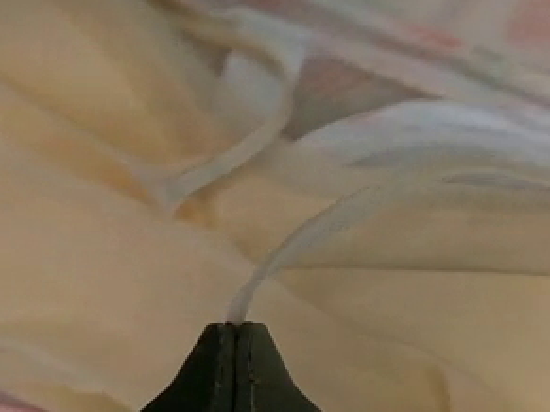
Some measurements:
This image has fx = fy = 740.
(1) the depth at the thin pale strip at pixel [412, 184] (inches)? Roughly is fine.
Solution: 9 inches.
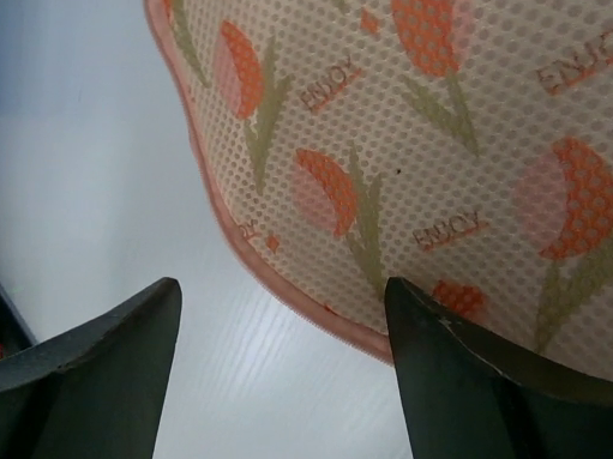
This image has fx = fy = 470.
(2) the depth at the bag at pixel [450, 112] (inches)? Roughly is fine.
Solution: 5 inches.
